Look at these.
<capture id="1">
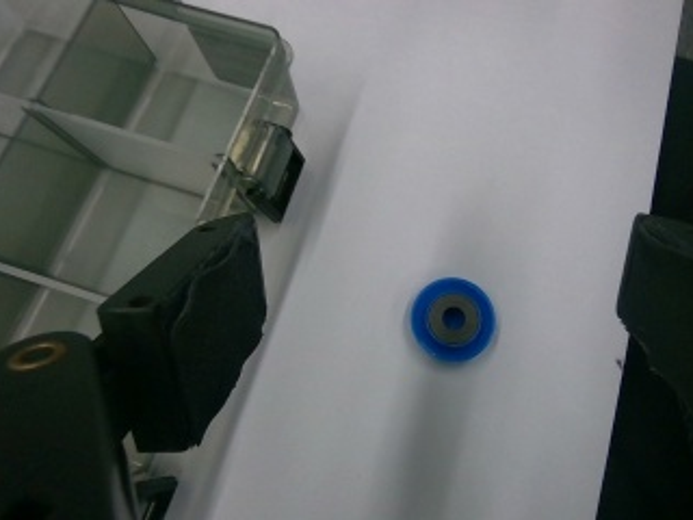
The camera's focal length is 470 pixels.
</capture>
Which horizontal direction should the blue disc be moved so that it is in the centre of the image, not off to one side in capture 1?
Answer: left
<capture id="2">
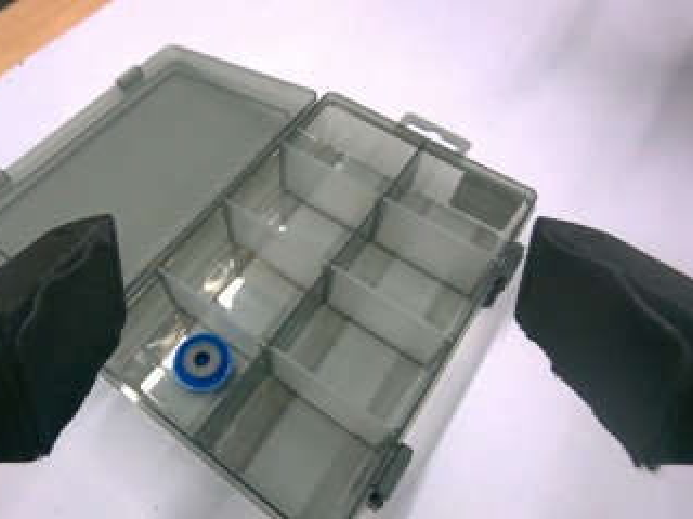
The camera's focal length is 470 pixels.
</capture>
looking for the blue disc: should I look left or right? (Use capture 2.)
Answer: left
